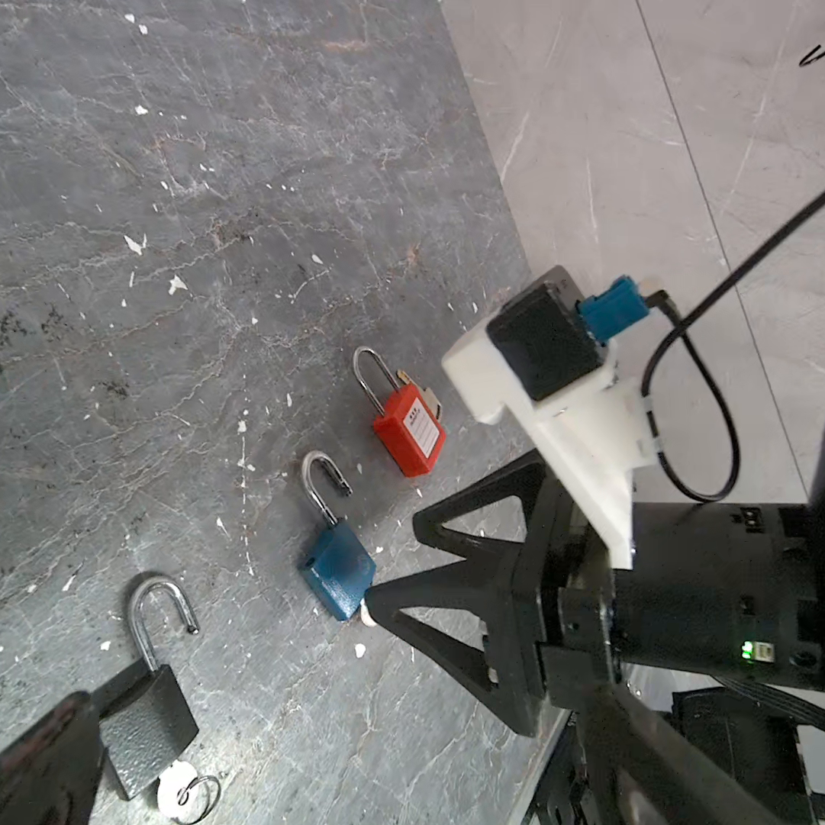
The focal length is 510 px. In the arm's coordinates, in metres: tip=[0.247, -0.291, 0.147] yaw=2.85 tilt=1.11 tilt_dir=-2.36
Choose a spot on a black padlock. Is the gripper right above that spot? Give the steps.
Black padlock: at (148, 726)
Spot straight below the gripper: (81, 714)
Gap right in the picture ≈ 0.020 m
Gap up in the picture ≈ -0.003 m
Picture right, in the arm's axes = (cos(yaw), sin(yaw)) = (cos(2.85), sin(2.85)) = (-0.958, 0.287)
Picture up, in the arm's axes = (-sin(yaw), cos(yaw)) = (-0.287, -0.958)
Move = gap right × picture right + gap up × picture up = 0.020 × (-0.958, 0.287) + (-0.003) × (-0.287, -0.958) = (-0.018, 0.009) m
Target = tip + move = (0.247, -0.291) + (-0.018, 0.009) = (0.229, -0.282) m
Length of the move = √((-0.018)² + 0.009²) = 0.02012 m
Lined up (within 0.02 m)? 0.02012 ≥ 0.02, so no
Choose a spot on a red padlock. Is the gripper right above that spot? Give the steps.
Red padlock: at (407, 427)
Spot straight below the gripper: (81, 714)
Gap right in the picture ≈ 0.160 m
Gap up in the picture ≈ 0.150 m
Picture right, in the arm's axes = (cos(yaw), sin(yaw)) = (cos(2.85), sin(2.85)) = (-0.958, 0.287)
Picture up, in the arm's axes = (-sin(yaw), cos(yaw)) = (-0.287, -0.958)
Move = gap right × picture right + gap up × picture up = 0.160 × (-0.958, 0.287) + 0.150 × (-0.287, -0.958) = (-0.196, -0.098) m
Target = tip + move = (0.247, -0.291) + (-0.196, -0.098) = (0.051, -0.389) m
Length of the move = √((-0.196)² + (-0.098)²) = 0.219 m
Lined up (within 0.02 m)? 0.219 ≥ 0.02, so no
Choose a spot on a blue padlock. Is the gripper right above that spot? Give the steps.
Blue padlock: at (336, 567)
Spot straight below the gripper: (81, 714)
Gap right in the picture ≈ 0.108 m
Gap up in the picture ≈ 0.062 m
Picture right, in the arm's axes = (cos(yaw), sin(yaw)) = (cos(2.85), sin(2.85)) = (-0.958, 0.287)
Picture up, in the arm's axes = (-sin(yaw), cos(yaw)) = (-0.287, -0.958)
Move = gap right × picture right + gap up × picture up = 0.108 × (-0.958, 0.287) + 0.062 × (-0.287, -0.958) = (-0.121, -0.028) m
Target = tip + move = (0.247, -0.291) + (-0.121, -0.028) = (0.126, -0.319) m
Length of the move = √((-0.121)² + (-0.028)²) = 0.124 m
Lined up (within 0.02 m)? 0.124 ≥ 0.02, so no
